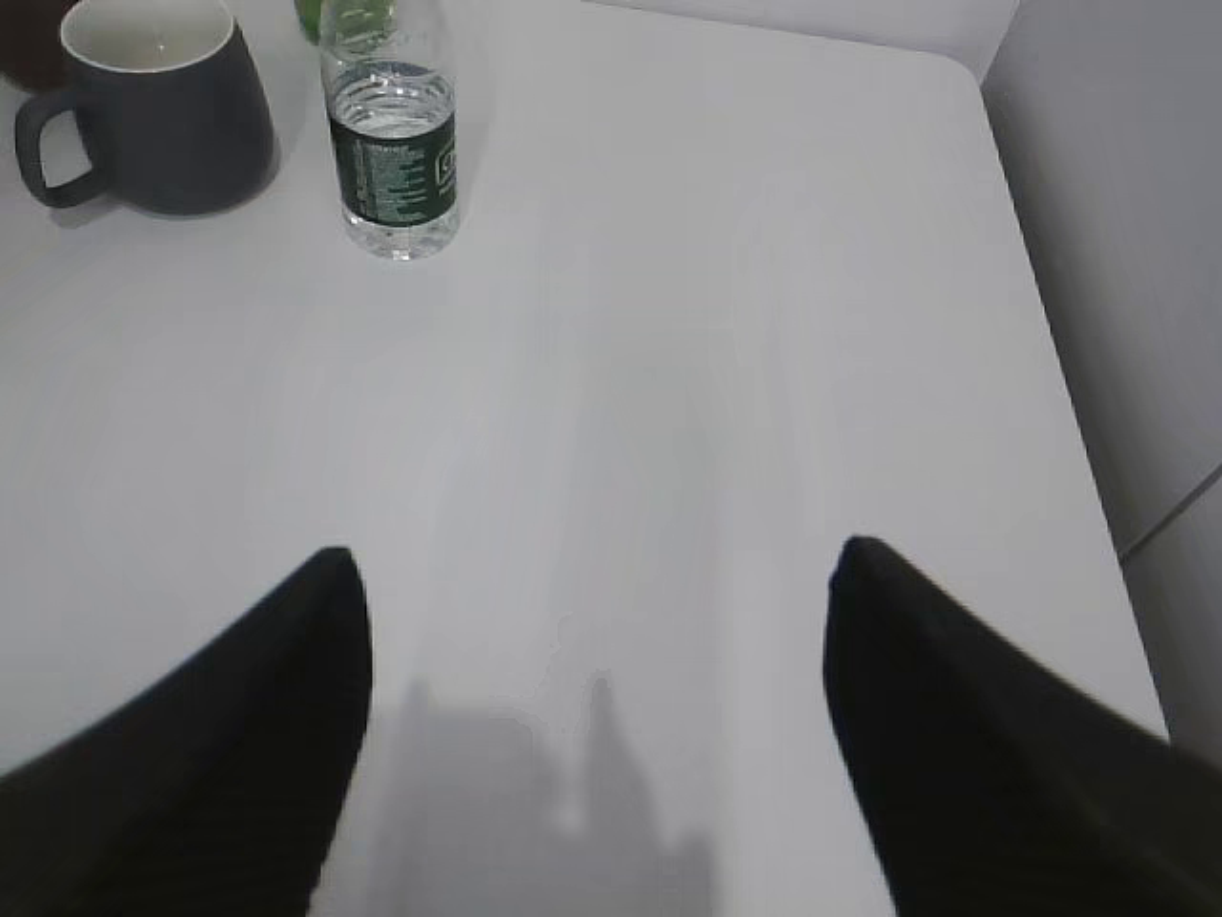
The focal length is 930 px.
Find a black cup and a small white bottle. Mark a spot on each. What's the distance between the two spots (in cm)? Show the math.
Black cup: at (167, 100), depth ~ 41.7 cm
Small white bottle: at (388, 62), depth ~ 39.9 cm
Gap across the image ~ 10.2 cm
Depth gap = 41.7 - 39.9 = 1.8 cm
Distance = sqrt(gap across the image**2 + depth gap**2) = sqrt(10.2**2 + 1.8**2) = 10.4 cm
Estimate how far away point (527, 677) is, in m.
0.351
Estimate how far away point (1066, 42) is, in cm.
58.3
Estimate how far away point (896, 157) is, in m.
0.588
